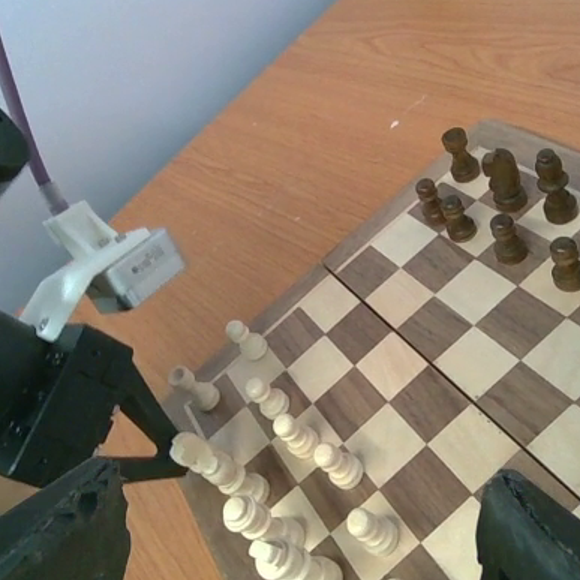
Query: How wide does the dark square at [424, 493] measure?
[1] 1.1 centimeters
[2] 2.9 centimeters
[3] 1.8 centimeters
Result: [2] 2.9 centimeters
Query: Nearer to camera: the board, or the dark square at [424, 493]?
[1] the dark square
[2] the board
Result: [1] the dark square
